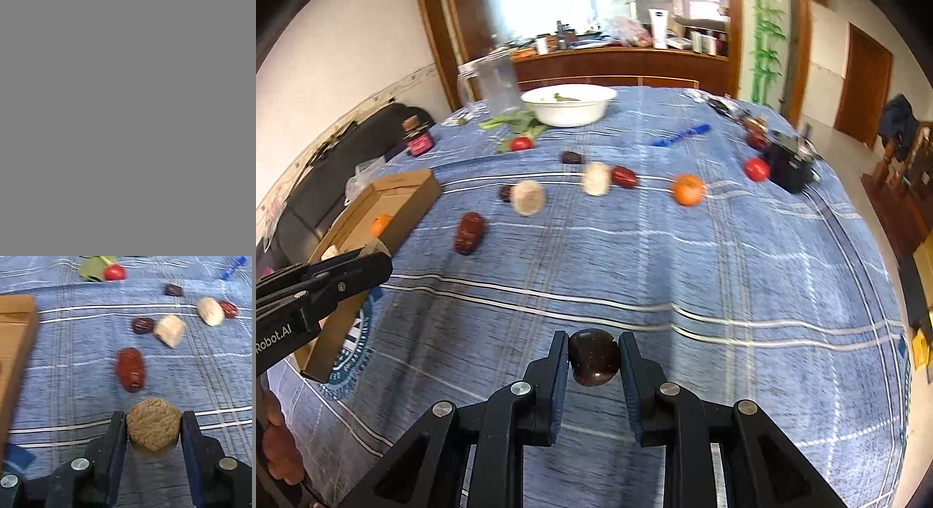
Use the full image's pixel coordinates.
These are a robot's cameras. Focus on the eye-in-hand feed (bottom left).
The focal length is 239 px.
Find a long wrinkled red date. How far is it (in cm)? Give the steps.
Pixel: (131, 370)
Endpoints: (128, 347), (131, 392)
Size in the image = sqrt((131 - 128)^2 + (392 - 347)^2) = 45 px
True size: about 4.4 cm
Depth = focal length * true size / size in the image = 239 * 4.4 / 45 = 23.4 cm
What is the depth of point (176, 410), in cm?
11.7
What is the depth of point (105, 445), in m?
0.086
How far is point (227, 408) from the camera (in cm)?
22.4
